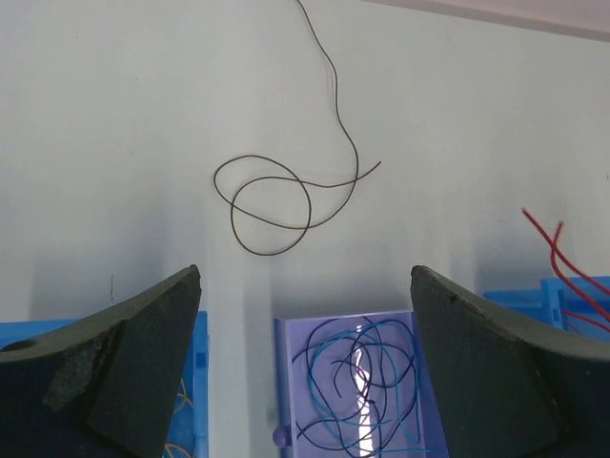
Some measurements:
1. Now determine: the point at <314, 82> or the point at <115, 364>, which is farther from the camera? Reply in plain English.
The more distant is the point at <314, 82>.
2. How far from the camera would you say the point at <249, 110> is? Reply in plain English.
I'd estimate 0.441 metres.
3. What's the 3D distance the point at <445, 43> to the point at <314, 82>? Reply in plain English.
It comes to 0.217 metres.
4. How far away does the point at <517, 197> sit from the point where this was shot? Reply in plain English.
Close to 0.513 metres.
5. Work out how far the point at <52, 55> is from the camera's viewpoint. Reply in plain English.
Roughly 0.398 metres from the viewpoint.
